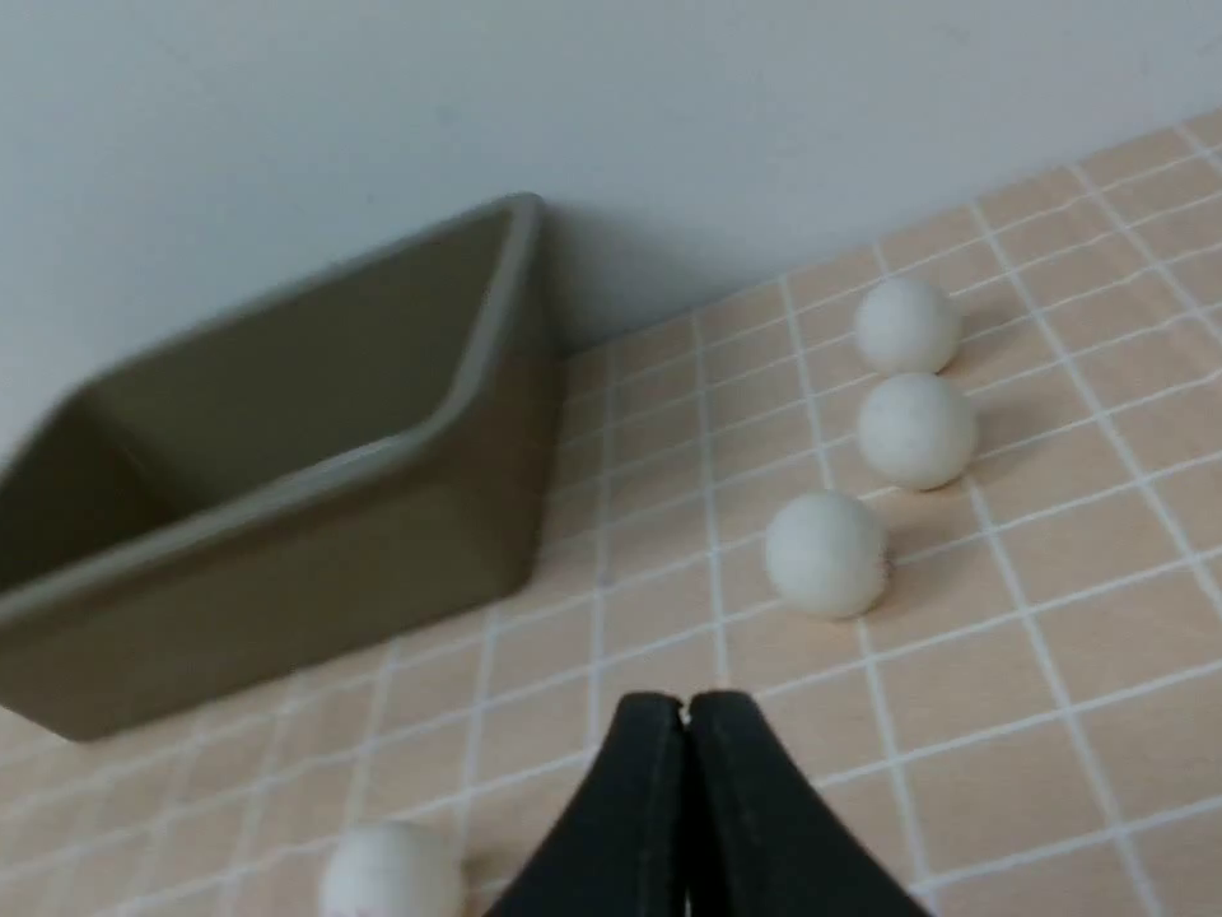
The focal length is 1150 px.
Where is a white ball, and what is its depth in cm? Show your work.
Location: (914, 424)
Opposite edges: (857, 431), (976, 431)
Apparent size = 976 - 857 = 119 px
True size ≈ 3.9 cm
Distance = focal length · true size / apparent size = 1150 · 3.9 / 119 = 37.7 cm
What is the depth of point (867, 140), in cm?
55.2
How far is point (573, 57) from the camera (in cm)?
53.8
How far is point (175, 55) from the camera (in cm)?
54.5
